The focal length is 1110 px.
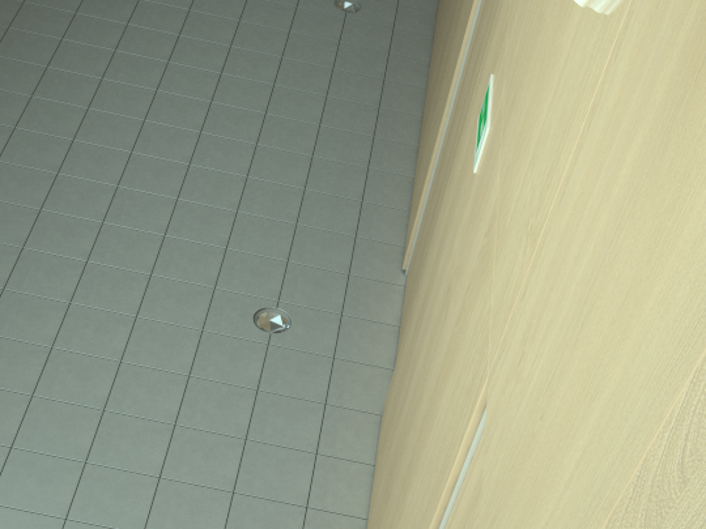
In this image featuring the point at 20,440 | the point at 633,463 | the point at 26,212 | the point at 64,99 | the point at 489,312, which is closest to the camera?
the point at 633,463

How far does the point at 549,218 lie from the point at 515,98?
3.16 ft

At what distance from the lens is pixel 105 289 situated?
18.3 feet

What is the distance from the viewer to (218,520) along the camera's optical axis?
4.56 metres

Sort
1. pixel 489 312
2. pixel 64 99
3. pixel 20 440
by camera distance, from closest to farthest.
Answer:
pixel 489 312, pixel 20 440, pixel 64 99

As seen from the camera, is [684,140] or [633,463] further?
[684,140]

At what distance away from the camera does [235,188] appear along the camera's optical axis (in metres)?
6.40

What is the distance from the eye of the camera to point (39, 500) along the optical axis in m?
4.47

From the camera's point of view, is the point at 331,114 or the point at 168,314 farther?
the point at 331,114

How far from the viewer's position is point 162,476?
4699 millimetres

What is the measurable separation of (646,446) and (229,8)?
6.97 m

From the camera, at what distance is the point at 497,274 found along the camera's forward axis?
2666mm

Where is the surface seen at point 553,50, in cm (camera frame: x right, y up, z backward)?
(43, 43, -265)

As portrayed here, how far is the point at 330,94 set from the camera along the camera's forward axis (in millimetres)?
7302

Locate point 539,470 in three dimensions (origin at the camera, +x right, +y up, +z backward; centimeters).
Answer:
(29, -31, -172)

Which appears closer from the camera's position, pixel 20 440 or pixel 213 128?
pixel 20 440

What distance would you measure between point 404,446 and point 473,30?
213cm

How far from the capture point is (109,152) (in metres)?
6.45

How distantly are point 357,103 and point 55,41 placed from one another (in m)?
1.83

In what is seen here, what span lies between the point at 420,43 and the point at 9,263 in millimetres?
3439

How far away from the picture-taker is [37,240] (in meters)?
5.77

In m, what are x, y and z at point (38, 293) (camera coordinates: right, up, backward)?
(-1.51, -0.13, -5.47)

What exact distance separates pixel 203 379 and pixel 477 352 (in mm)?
2733
